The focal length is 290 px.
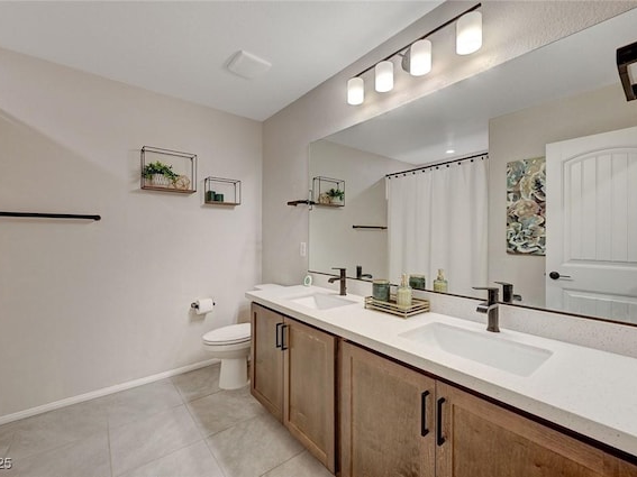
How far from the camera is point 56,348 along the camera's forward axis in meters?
2.04

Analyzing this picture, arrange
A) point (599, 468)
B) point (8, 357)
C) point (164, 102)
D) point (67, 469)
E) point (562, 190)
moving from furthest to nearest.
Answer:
point (164, 102)
point (8, 357)
point (67, 469)
point (562, 190)
point (599, 468)

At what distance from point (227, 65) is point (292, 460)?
2.63 m

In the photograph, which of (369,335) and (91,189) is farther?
(91,189)

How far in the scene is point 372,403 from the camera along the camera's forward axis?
4.01 ft

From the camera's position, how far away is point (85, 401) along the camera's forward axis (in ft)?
6.97

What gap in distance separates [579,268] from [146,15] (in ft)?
8.24

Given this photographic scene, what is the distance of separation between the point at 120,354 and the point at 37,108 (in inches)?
76.4

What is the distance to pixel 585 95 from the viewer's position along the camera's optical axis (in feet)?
3.83

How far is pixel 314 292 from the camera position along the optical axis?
2.20m

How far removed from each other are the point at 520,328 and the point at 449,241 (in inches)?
20.7

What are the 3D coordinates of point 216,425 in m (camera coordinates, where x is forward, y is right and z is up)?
(1.88, -0.68, -1.24)

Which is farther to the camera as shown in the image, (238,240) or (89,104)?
(238,240)

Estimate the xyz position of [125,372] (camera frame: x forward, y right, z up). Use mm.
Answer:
(2320, -1602, -1107)

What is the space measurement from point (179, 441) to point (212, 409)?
34cm

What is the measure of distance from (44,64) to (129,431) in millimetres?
2609

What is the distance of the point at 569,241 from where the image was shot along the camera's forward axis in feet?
3.99

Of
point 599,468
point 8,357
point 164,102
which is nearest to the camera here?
point 599,468

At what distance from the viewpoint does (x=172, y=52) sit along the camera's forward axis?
1.95 meters

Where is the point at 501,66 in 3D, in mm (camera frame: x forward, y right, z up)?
(1362, 842, 793)

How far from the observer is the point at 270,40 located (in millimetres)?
1854

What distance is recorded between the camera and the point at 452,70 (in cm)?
153
